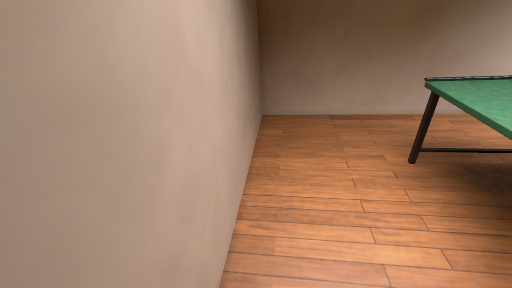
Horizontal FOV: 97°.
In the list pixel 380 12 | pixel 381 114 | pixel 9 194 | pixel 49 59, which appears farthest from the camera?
pixel 381 114

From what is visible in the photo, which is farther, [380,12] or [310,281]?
[380,12]

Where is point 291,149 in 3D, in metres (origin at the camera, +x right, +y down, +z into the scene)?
(0.381, 0.059, 2.434)

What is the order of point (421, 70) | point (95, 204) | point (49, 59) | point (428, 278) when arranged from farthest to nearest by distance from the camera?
point (421, 70)
point (428, 278)
point (95, 204)
point (49, 59)

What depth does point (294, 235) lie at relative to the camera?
1528 mm

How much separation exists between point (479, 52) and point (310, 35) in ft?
6.140

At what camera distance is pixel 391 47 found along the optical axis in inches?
102.69

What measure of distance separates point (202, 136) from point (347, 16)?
238.9cm

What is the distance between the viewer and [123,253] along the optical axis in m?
0.529

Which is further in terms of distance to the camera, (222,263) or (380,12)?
(380,12)

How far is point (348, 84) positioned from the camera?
288.4 centimetres

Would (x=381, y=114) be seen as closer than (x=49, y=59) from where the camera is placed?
No

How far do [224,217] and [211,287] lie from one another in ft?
1.184

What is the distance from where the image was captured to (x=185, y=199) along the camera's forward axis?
0.845 metres

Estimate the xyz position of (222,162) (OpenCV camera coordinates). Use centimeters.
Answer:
(-19.4, 10.7, 131.5)

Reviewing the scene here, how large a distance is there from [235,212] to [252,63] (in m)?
1.496

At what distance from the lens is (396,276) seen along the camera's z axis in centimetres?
126.3

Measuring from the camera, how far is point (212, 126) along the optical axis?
44.67 inches

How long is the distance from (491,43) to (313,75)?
1.891 metres

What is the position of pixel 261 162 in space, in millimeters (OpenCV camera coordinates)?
(55, 185, 2266)

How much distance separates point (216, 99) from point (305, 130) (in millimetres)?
1782

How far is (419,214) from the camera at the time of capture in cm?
160.9

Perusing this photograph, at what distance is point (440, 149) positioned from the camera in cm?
199.8
